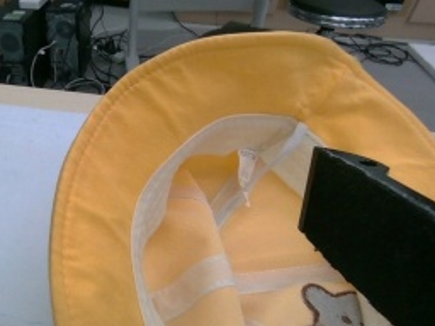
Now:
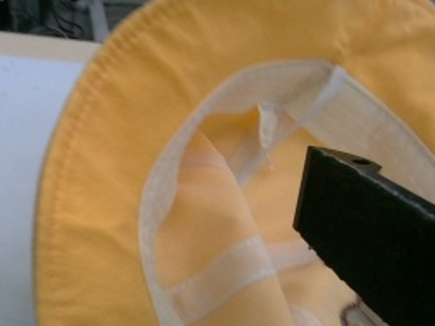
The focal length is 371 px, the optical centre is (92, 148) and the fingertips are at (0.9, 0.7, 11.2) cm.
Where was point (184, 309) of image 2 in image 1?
[162, 311]
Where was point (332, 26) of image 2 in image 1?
[294, 90]
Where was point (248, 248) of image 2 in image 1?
[216, 262]
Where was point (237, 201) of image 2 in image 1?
[210, 225]
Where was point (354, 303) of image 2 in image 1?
out of view
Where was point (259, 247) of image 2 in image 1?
[224, 262]
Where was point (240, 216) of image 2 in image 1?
[212, 236]
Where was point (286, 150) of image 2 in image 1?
[260, 189]
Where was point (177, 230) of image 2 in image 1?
[160, 246]
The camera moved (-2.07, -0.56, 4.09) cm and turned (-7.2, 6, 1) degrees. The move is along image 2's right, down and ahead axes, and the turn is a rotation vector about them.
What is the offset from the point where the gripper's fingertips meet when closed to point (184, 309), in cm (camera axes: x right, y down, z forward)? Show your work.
In image 1: (162, 311)
Lens distortion: small
Corrected for the turn = (162, 311) rotated by (7.2, -6, -1) degrees = (122, 255)
Disparity in x = 122 − 184 = -62 px
Pixels from centre = 122 − 92 = 30 px
Depth = (focal length × move right − pixels from centre × move ahead) / disparity = (371 × (-2.07) − 30 × 4.09) / (-62) = (-767.97 − 122.7) / (-62) = -890.67 / (-62) = 14.4 cm
Right of the camera = (x − centre x) × depth / focal length = (184 − 92) × 14.4 / 371 = 3.6 cm
Down from the camera = (y − centre y) × depth / focal length = (309 − 148) × 14.4 / 371 = 6.2 cm
Offset = (right, down, depth) − fingertips = (3.6, 6.2, 14.4) − (0.9, 0.7, 11.2) = (2.7, 5.5, 3.2) cm
Would closing now pinch that exact spot? no
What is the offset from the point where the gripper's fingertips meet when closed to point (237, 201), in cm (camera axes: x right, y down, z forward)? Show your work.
In image 1: (210, 225)
Lens distortion: small
Corrected for the turn = (210, 225) rotated by (7.2, -6, -1) degrees = (168, 174)
Disparity in x = 168 − 237 = -69 px
Pixels from centre = 168 − 92 = 76 px
Depth = (focal length × move right − pixels from centre × move ahead) / disparity = (371 × (-2.07) − 76 × 4.09) / (-69) = (-767.97 − 310.84) / (-69) = -1078.81 / (-69) = 15.6 cm
Right of the camera = (x − centre x) × depth / focal length = (237 − 92) × 15.6 / 371 = 6.1 cm
Down from the camera = (y − centre y) × depth / focal length = (201 − 148) × 15.6 / 371 = 2.2 cm
Offset = (right, down, depth) − fingertips = (6.1, 2.2, 15.6) − (0.9, 0.7, 11.2) = (5.2, 1.5, 4.4) cm
Would closing now pinch that exact spot? no
